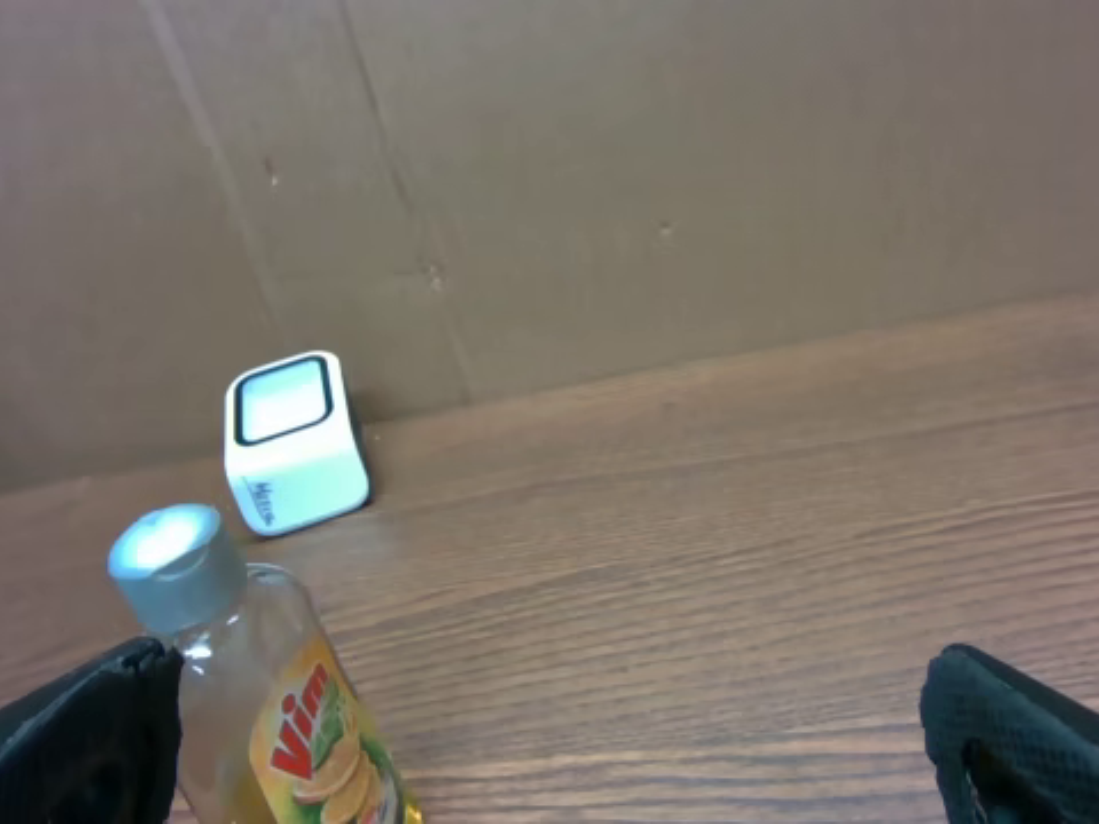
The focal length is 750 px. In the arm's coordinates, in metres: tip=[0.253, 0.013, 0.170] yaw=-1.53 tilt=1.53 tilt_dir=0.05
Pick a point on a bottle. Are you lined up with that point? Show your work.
Bottle: pixel (285, 756)
Going straight down, the gripper lands: below the image
Offset right in the image ~ -0.111 m
Offset up in the image ~ 0.080 m
Image right, in the arm's axes = (cos(yaw), sin(yaw)) = (cos(-1.53), sin(-1.53)) = (0.041, -0.999)
Image up, in the arm's axes = (-sin(yaw), cos(yaw)) = (0.999, 0.041)
Move = offset right * image right + offset up * image up = -0.111 * (0.041, -0.999) + 0.080 * (0.999, 0.041) = (0.075, 0.114) m
Target = tip + move = (0.253, 0.013) + (0.075, 0.114) = (0.328, 0.127) m
Length of the move = sqrt(0.075**2 + 0.114**2) = 0.136 m
Lined up (within 0.02 m)? 0.136 >= 0.02, so no
